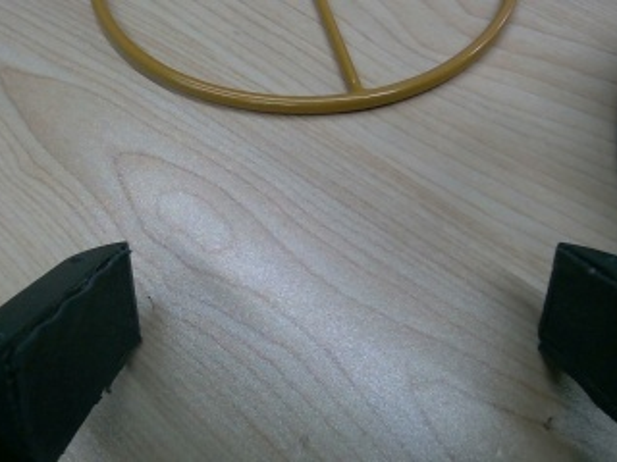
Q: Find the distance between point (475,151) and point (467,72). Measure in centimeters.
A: 3.2 centimeters
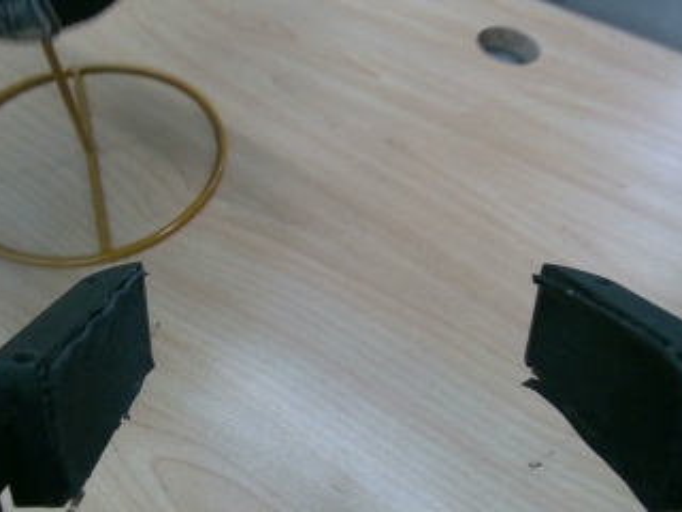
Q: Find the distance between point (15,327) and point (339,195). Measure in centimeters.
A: 18.0 centimeters
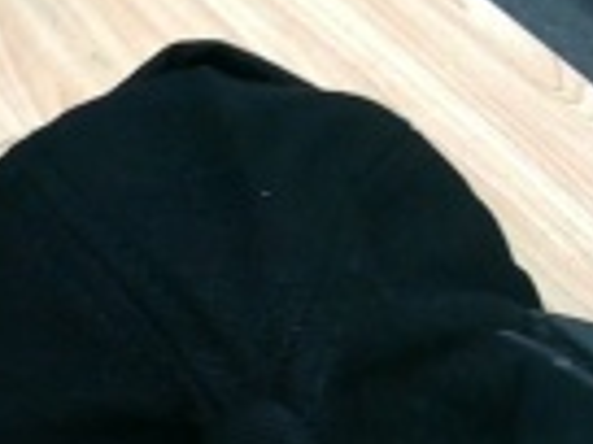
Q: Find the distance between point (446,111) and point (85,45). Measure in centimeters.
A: 19.4 centimeters
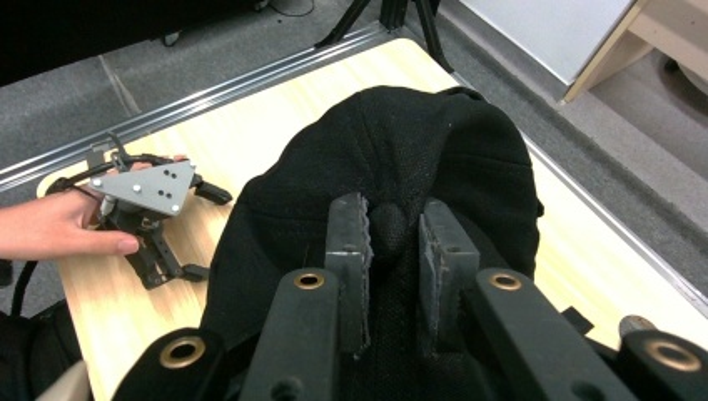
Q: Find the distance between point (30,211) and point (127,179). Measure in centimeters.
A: 11.3 centimeters
